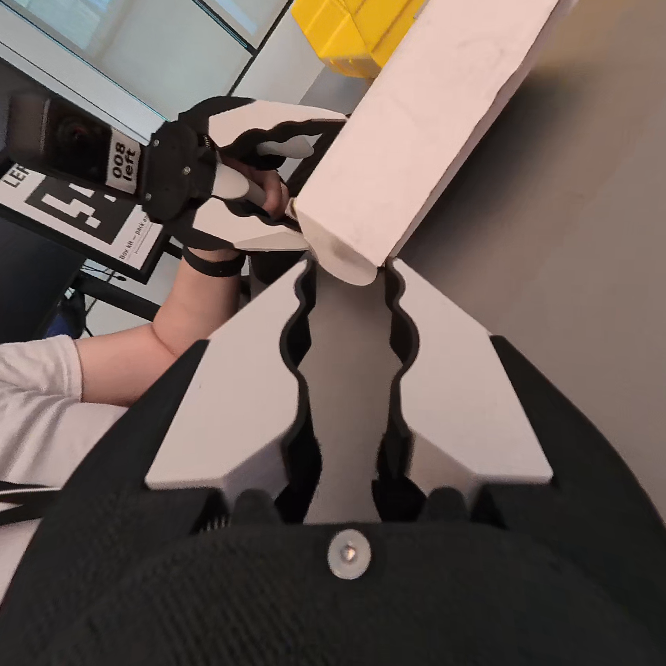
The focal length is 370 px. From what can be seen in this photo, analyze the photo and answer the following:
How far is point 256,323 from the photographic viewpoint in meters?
0.101

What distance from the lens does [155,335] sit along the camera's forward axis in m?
0.476

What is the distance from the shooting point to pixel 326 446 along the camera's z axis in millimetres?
202

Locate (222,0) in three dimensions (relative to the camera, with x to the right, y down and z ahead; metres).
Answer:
(-0.683, -2.084, 2.160)

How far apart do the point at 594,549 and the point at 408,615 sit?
3.0 centimetres

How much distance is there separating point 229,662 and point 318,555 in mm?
14

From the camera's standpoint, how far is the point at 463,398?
0.078 m

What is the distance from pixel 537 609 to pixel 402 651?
0.056 ft

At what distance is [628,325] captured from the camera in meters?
0.111

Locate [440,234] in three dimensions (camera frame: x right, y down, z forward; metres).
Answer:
(0.060, -0.055, 0.196)

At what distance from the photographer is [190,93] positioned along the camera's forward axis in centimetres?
242.3

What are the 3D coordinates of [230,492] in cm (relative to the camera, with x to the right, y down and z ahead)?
(-1.7, 2.6, 6.8)

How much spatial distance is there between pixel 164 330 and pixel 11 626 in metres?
0.435

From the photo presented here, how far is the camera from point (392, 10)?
24.6cm

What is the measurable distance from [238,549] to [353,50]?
379mm

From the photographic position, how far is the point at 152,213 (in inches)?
10.87

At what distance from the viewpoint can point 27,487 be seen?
0.953ft
